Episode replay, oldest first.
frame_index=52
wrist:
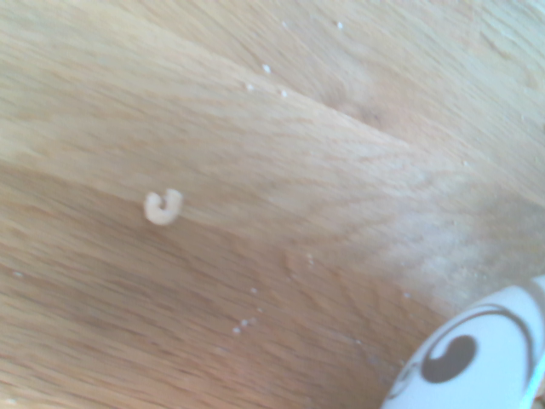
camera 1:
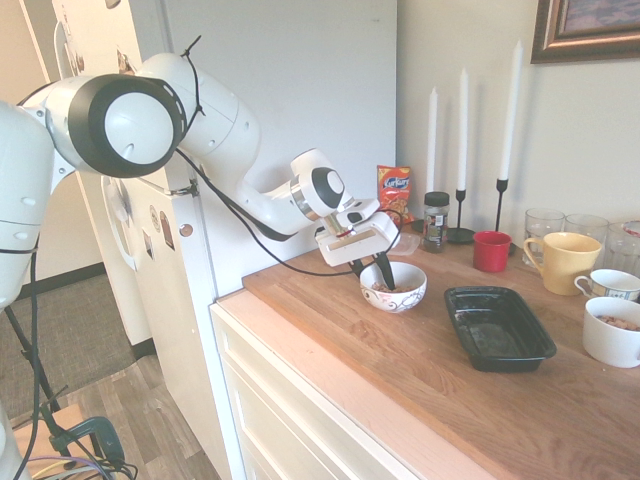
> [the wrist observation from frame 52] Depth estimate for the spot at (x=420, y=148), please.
18.5 cm
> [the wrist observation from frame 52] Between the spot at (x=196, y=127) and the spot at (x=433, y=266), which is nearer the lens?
the spot at (x=196, y=127)
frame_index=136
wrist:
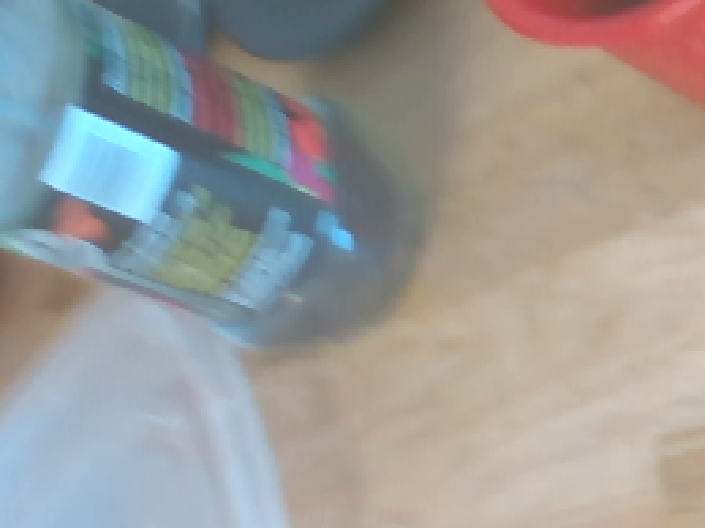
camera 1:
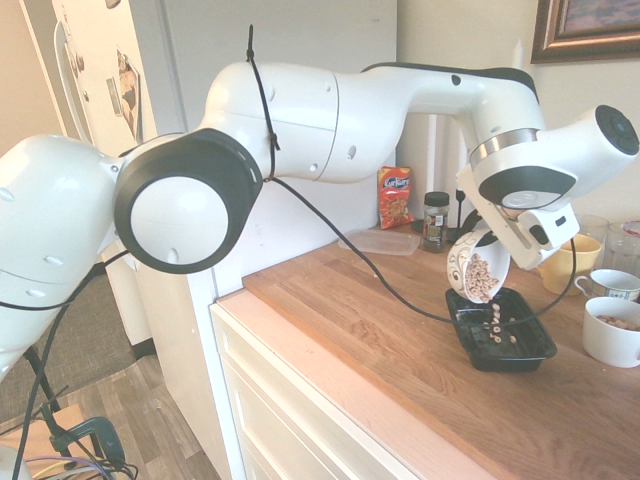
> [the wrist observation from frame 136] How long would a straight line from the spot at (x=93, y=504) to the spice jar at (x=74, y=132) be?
18.3 cm
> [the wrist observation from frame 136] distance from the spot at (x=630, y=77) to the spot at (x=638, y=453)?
9.6 cm
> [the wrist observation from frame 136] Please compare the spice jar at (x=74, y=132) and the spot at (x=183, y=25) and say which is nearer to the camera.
the spice jar at (x=74, y=132)
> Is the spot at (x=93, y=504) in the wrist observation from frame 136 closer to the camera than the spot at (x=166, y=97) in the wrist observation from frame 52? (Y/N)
N
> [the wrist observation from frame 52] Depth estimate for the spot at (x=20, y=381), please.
11.5 cm
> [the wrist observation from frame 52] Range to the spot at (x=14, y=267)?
11.8 cm
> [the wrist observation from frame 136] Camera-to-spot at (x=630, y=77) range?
41.4 cm
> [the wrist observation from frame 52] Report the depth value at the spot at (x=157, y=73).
14.3 cm
